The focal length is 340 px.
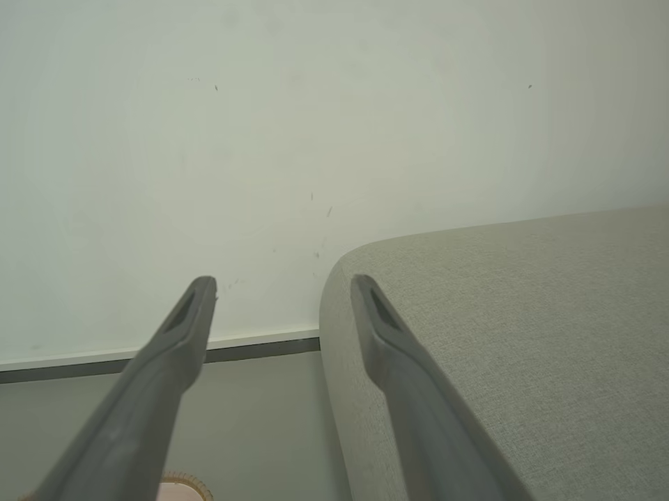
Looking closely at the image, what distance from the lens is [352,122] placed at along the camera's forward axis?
622mm

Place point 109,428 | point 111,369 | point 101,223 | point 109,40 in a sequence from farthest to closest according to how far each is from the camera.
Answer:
point 111,369, point 101,223, point 109,40, point 109,428

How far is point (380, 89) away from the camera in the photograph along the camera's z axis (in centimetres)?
60.9

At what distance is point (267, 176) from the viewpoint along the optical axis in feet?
2.072

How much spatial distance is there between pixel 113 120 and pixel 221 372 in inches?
22.00

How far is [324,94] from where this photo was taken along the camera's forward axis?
597 millimetres

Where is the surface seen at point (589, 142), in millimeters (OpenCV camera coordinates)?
(492, -209, 703)

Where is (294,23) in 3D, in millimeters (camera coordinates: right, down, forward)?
(-65, -363, 552)

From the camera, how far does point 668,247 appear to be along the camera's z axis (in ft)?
1.403

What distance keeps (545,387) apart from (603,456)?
0.187 feet

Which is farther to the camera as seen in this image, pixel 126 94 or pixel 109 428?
pixel 126 94

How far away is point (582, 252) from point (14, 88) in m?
0.890

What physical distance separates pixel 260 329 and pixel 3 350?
0.611m

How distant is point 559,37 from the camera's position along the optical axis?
620mm

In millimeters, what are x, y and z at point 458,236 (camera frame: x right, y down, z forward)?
(184, -21, 530)

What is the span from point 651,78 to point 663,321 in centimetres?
60.9

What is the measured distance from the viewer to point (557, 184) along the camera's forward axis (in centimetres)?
72.7

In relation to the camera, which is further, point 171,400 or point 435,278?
point 435,278

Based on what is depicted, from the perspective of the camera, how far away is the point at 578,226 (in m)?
0.515

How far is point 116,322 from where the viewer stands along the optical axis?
0.690 meters

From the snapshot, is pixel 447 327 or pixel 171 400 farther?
pixel 447 327

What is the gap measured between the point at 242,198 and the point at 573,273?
51.9cm

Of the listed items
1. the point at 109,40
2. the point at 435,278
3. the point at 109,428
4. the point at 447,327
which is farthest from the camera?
the point at 109,40
